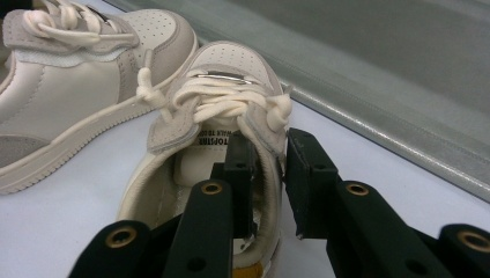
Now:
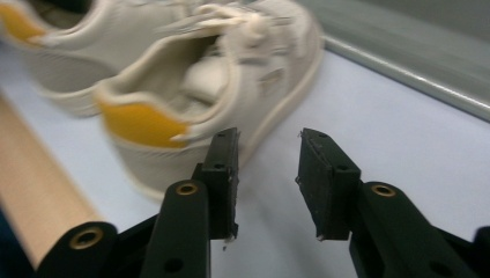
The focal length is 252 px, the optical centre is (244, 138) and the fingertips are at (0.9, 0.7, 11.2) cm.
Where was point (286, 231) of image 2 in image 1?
out of view
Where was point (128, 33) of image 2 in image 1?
[59, 99]
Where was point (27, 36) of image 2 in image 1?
out of view
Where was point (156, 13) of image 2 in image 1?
[97, 71]
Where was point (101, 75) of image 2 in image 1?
[26, 150]
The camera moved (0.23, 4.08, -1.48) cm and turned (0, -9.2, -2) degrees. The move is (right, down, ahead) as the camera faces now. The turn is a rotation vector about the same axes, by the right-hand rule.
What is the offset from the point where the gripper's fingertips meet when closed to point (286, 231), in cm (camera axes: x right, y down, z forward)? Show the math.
In image 1: out of view, so can't triangulate
Depth ≈ 12.5 cm
Right of the camera = (x − centre x) × depth / focal length = (286 − 244) × 12.5 / 252 = 2.1 cm
Down from the camera = (y − centre y) × depth / focal length = (231 − 138) × 12.5 / 252 = 4.6 cm
From the fingertips = (right, down, depth) − fingertips = (2.1, 4.6, 12.5) − (0.9, 0.7, 11.2) = (1.2, 3.9, 1.3) cm
If I closed now, would that point be between the fingertips? no
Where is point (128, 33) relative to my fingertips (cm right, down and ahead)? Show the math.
In image 1: (59, 99)
Lens distortion: small
Corrected for the turn = (59, 99) rotated by (0, 9.2, 2) degrees = (116, 98)
Disparity in y = 98 − 33 = 65 px
Pixels from centre = 98 − 138 = -40 px
Depth = (focal length × move down − pixels from centre × move ahead) / disparity = (252 × 4.08 − (-40) × (-1.48)) / 65 = (1028.16 − 59.2) / 65 = 968.96 / 65 = 14.9 cm
Right of the camera = (x − centre x) × depth / focal length = (128 − 244) × 14.9 / 252 = -6.9 cm
Down from the camera = (y − centre y) × depth / focal length = (33 − 138) × 14.9 / 252 = -6.2 cm
From the fingertips = (right, down, depth) − fingertips = (-6.9, -6.2, 14.9) − (0.9, 0.7, 11.2) = (-7.8, -6.9, 3.7) cm
If I closed now, would that point be between the fingertips? no
